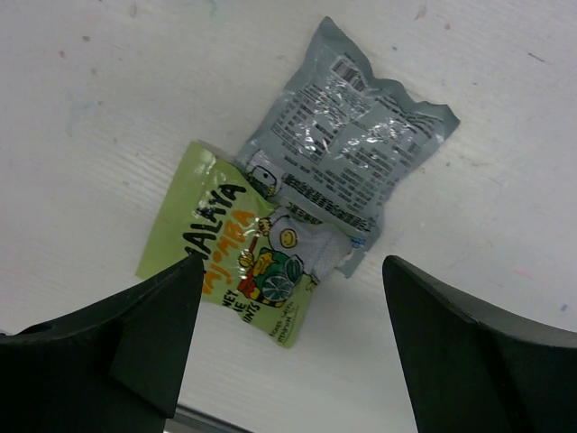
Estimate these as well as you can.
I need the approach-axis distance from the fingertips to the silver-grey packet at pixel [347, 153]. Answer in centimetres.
5.9
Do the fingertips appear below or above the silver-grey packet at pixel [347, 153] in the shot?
below
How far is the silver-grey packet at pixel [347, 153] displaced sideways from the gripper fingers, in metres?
0.027 to the right
